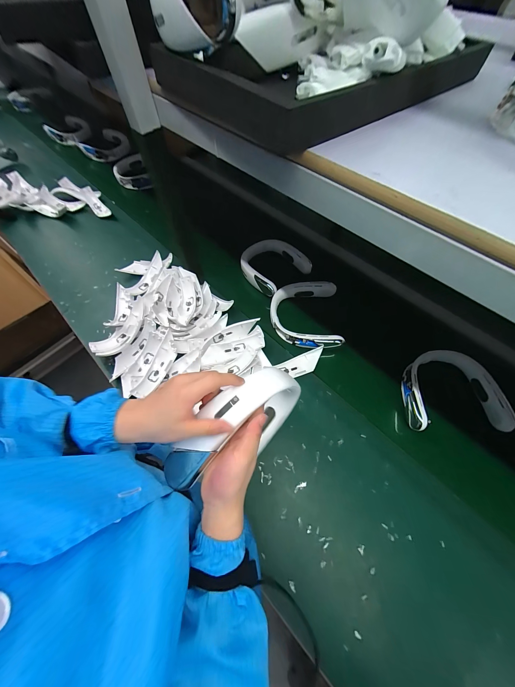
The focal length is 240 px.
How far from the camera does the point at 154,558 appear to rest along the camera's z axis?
0.217 m

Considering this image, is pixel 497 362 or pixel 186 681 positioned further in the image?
pixel 497 362

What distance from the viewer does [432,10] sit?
0.274 meters

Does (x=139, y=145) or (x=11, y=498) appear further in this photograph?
(x=139, y=145)

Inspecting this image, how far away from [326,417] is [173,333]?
1.463 feet

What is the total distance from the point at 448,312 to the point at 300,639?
0.820m

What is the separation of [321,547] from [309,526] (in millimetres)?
39

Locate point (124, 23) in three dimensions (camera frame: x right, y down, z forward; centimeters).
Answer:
(-19.2, -46.2, 34.3)

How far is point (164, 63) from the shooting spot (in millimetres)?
333

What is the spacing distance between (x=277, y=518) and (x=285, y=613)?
130 mm

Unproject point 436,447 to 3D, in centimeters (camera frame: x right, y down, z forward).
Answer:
(45.0, 26.1, 59.8)

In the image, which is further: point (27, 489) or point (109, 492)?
point (109, 492)

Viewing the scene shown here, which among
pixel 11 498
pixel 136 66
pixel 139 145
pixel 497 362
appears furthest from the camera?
pixel 139 145

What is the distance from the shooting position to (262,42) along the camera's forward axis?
31.0cm

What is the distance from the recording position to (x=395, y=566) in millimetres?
446

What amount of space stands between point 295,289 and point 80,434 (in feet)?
2.039

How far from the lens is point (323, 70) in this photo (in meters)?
0.309

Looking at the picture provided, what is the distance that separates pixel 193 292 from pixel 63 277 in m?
0.469

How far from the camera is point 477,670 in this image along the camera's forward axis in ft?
1.262

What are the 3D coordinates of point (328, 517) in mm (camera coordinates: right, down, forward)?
(145, 354, 485)

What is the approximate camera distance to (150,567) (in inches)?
8.32

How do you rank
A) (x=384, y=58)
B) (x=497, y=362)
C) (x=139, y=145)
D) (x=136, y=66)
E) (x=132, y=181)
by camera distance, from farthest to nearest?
(x=139, y=145)
(x=132, y=181)
(x=497, y=362)
(x=136, y=66)
(x=384, y=58)

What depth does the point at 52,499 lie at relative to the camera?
18.3 centimetres
